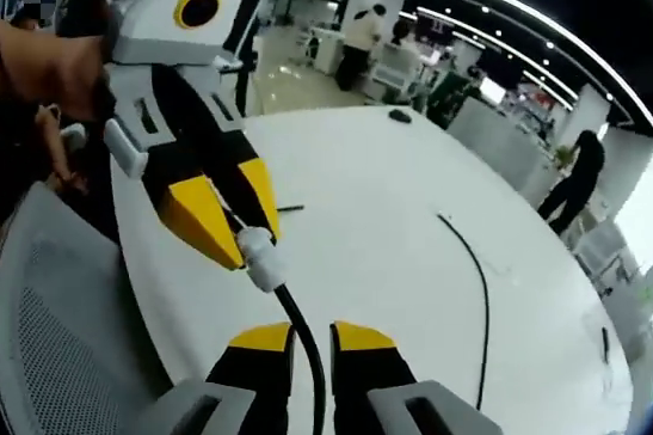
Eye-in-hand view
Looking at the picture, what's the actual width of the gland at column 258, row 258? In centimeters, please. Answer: 1.7 cm
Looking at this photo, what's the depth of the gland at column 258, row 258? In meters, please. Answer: 0.118 m
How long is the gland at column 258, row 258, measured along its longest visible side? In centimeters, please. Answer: 3.4 cm
